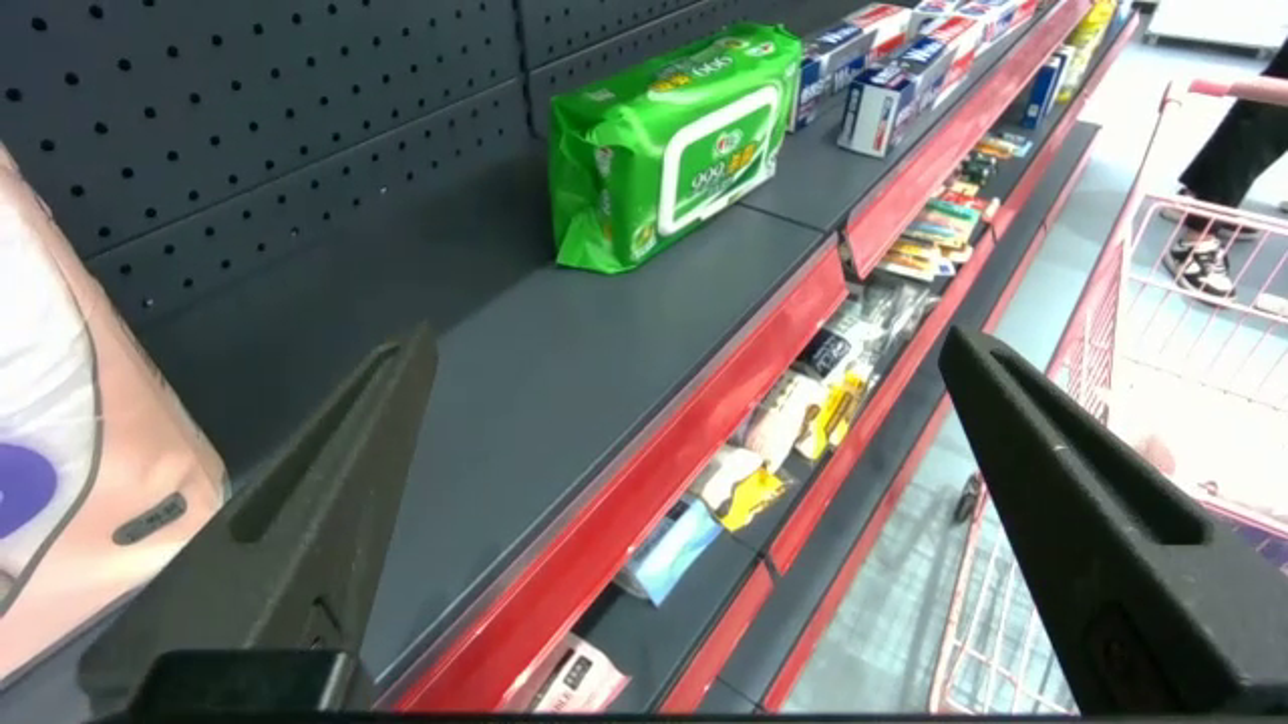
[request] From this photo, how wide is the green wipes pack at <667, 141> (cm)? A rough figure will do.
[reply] Around 11 centimetres
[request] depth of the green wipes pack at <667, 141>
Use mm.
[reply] Around 389 millimetres
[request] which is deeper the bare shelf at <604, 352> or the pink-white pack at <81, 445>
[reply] The bare shelf
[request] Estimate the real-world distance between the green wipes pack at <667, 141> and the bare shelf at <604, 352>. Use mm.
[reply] Around 129 millimetres
